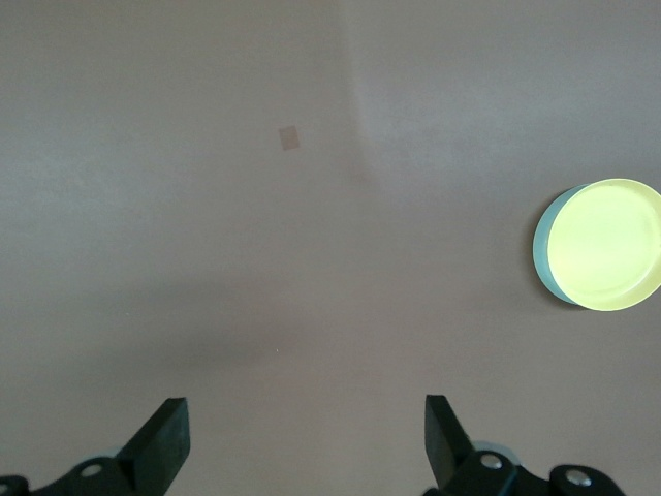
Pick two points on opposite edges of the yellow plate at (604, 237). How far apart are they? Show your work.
True span ≈ 18.6 cm
Opposite edges: (604, 181), (604, 310)
Apparent span = 310 − 181 = 129 px
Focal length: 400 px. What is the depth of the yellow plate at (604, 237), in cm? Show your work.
Distance from the camera = focal length × true span / apparent span = 400 × 18.6 / 129 = 57.7 cm
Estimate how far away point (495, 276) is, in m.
0.588
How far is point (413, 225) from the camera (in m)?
0.575
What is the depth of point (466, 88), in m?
0.551
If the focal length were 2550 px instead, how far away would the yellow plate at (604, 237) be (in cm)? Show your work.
Distance from the camera = focal length × true span / apparent span = 2550 × 18.6 / 129 = 367.7 cm
